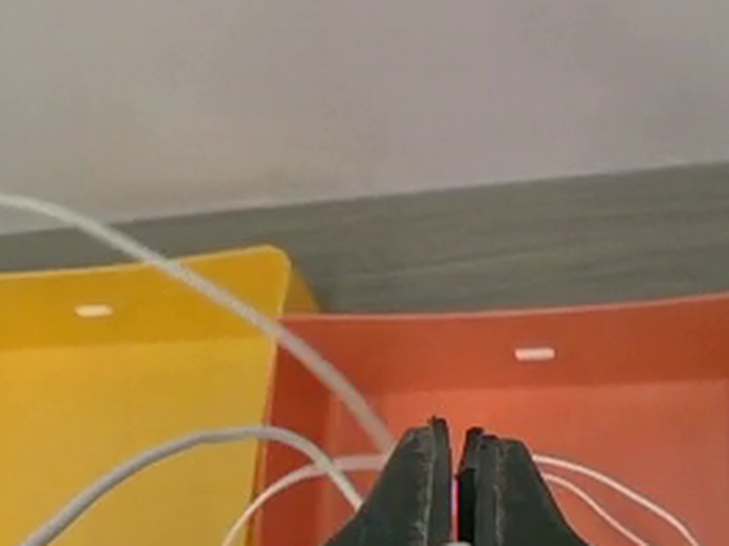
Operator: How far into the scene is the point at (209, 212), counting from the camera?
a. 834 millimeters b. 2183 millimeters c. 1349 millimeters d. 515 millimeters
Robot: d. 515 millimeters
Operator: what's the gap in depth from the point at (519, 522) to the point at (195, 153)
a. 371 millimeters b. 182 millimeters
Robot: a. 371 millimeters
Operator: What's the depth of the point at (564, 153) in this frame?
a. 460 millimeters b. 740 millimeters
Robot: a. 460 millimeters
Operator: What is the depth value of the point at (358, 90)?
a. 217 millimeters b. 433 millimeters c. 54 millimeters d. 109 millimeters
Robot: b. 433 millimeters
